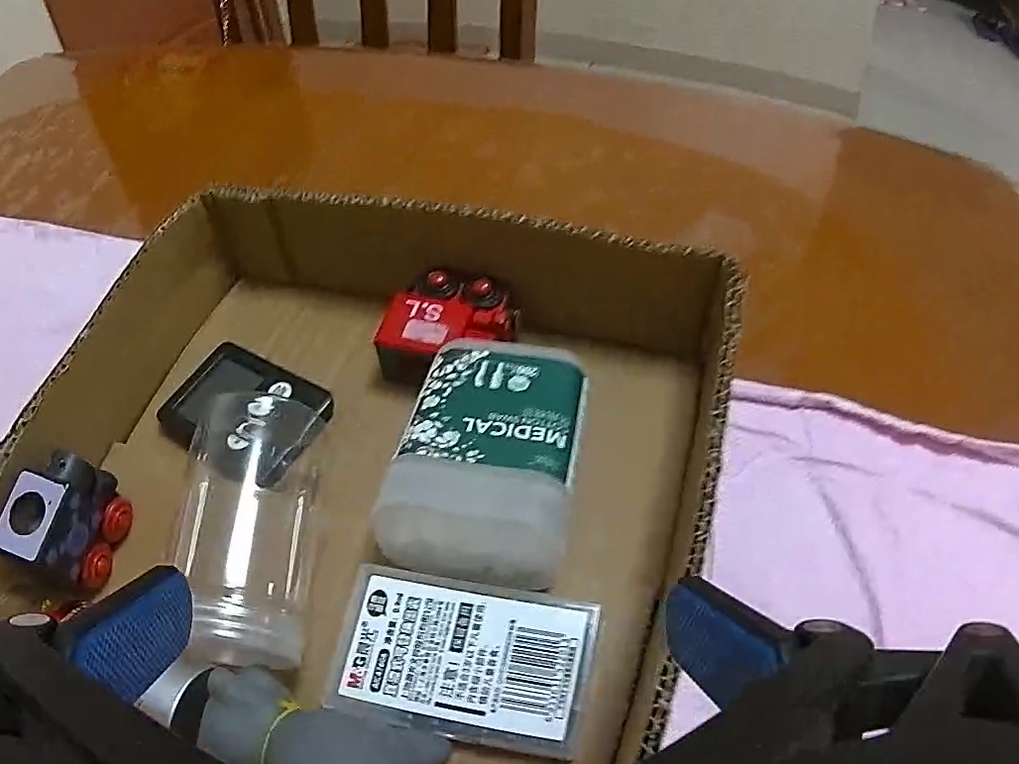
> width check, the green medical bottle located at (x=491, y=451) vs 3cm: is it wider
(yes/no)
yes
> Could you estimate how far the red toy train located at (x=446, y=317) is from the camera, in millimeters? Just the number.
309
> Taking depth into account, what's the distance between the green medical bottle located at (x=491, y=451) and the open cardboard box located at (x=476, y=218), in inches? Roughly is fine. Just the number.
4
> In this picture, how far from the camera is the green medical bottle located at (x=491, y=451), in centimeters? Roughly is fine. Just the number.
24
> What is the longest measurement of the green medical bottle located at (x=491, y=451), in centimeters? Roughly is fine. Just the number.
9
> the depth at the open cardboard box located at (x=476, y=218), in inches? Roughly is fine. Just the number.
12
